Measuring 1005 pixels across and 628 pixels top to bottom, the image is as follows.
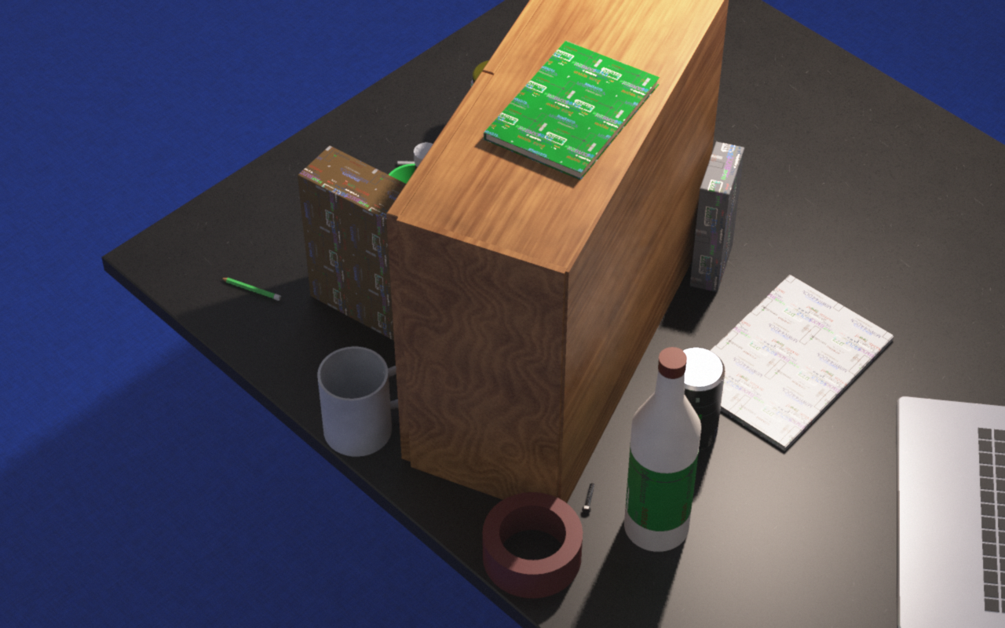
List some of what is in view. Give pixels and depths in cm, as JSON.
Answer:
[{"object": "pencil", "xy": [252, 288], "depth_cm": 255.0}, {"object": "book", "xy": [793, 360], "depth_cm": 246.5}]

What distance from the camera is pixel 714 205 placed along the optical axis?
8.007 feet

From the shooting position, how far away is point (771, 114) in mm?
2779

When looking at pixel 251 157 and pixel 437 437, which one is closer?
pixel 437 437

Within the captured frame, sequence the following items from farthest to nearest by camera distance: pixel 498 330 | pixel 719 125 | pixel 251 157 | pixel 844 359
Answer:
pixel 251 157, pixel 719 125, pixel 844 359, pixel 498 330

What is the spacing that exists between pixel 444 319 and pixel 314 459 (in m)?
1.445

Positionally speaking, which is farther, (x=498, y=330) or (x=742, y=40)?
(x=742, y=40)

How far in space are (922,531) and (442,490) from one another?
0.562m

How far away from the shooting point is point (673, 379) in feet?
6.854

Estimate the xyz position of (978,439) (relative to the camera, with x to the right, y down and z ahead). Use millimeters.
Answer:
(573, 152, 2376)

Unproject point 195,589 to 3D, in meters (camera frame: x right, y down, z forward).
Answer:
(-0.521, 0.468, 3.349)

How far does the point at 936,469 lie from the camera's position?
7.703ft

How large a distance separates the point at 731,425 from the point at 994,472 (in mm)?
316

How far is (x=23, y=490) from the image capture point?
3.488 metres

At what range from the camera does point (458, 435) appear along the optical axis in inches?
89.72

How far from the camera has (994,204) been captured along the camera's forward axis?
2659 millimetres

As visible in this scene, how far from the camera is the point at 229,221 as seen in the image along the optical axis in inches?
103.89

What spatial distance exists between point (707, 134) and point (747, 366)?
0.293 m
